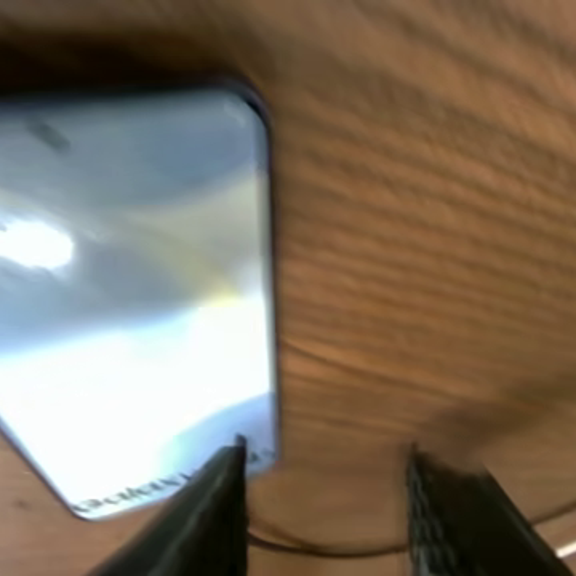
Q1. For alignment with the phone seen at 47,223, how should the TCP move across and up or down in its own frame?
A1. 0.050 meters left / 0.042 meters up

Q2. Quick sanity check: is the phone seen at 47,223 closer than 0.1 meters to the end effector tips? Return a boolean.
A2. true

